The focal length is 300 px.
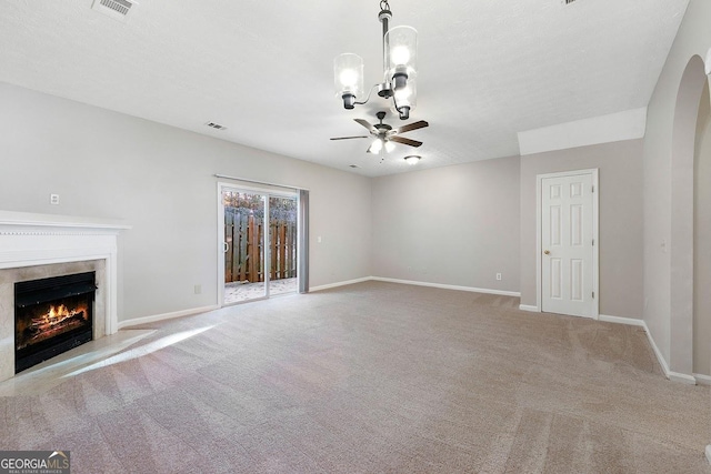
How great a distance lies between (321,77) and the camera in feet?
9.92

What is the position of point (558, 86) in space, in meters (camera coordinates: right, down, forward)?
(2.17, -1.62, 3.20)

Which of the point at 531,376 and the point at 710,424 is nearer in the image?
the point at 710,424

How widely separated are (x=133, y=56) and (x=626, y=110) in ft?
18.4

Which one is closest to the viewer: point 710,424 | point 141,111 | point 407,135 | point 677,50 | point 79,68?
point 710,424

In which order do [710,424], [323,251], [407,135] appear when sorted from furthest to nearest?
[323,251], [407,135], [710,424]

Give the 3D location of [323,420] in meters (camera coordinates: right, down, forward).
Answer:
(-0.22, 1.25, 2.04)

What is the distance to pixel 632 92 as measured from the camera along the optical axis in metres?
3.38

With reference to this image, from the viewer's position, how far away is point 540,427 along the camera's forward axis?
1.94m

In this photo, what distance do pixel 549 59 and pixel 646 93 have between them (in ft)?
5.57

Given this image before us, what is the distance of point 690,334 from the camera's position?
2.50 metres

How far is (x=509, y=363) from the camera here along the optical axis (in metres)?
2.92

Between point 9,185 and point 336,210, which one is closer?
point 9,185

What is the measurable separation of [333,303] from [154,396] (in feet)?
10.9

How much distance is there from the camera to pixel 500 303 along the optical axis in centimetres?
542

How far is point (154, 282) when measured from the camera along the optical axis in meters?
4.31

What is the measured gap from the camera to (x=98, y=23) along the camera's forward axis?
2.29 metres

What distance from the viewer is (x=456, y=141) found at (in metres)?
5.10

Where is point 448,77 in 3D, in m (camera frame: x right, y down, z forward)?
(0.94, -1.62, 3.02)

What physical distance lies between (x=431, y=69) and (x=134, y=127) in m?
3.95

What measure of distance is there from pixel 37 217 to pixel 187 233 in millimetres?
1901

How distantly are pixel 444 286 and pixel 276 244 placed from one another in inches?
157

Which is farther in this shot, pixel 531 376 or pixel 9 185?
pixel 9 185
